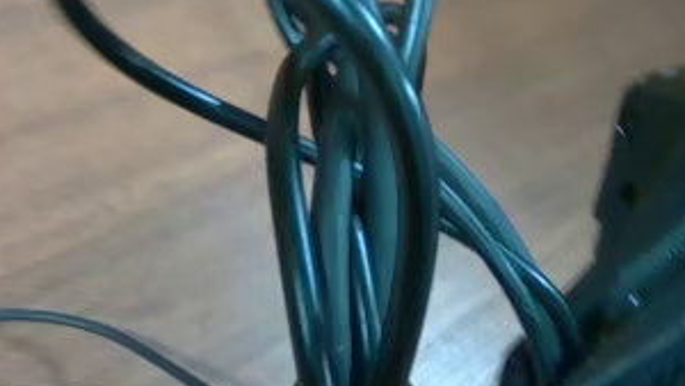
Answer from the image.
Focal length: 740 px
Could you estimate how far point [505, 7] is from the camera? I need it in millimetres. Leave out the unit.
525
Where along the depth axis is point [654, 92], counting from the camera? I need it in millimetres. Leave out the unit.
175
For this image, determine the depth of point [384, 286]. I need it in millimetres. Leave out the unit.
81
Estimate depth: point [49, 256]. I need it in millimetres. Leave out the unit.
299
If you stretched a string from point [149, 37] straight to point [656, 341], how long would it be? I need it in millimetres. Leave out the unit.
302
